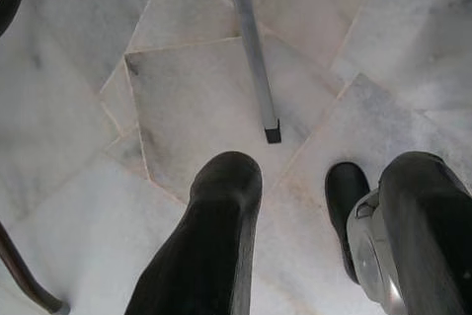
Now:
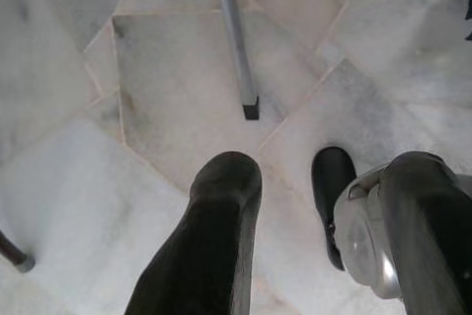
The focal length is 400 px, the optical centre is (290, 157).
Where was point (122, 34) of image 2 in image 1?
[137, 71]
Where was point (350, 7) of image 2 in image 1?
[359, 22]
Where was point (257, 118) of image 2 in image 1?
[279, 140]
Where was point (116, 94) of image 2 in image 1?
[135, 131]
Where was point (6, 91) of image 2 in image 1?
[25, 139]
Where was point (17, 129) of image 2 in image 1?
[40, 177]
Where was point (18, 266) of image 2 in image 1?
[54, 314]
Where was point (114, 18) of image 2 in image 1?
[126, 56]
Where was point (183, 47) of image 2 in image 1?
[198, 78]
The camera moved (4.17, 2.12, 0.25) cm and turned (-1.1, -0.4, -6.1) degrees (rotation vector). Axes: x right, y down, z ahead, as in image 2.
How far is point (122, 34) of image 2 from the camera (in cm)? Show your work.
Match in image 1: (137, 71)
Lens distortion: small
Corrected for the turn = (137, 71) rotated by (1.1, 0.4, 6.1) degrees = (150, 47)
Shift in x = 150 - 122 = 28 px
Pixels from centre = 150 - 290 = -140 px
Depth = (focal length * move right - pixels from centre * move ahead) / shift = (400 * 4.17 - (-140) * 0.25) / 28 = (1668 - (-35)) / 28 = 1703 / 28 = 60.8 cm
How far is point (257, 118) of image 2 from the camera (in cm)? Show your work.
Match in image 1: (279, 140)
Lens distortion: small
Corrected for the turn = (279, 140) rotated by (1.1, 0.4, 6.1) degrees = (284, 131)
Shift in x = 284 - 257 = 27 px
Pixels from centre = 284 - 290 = -6 px
Depth = (focal length * move right - pixels from centre * move ahead) / shift = (400 * 4.17 - (-6) * 0.25) / 27 = (1668 - (-1.5)) / 27 = 1669.5 / 27 = 61.8 cm
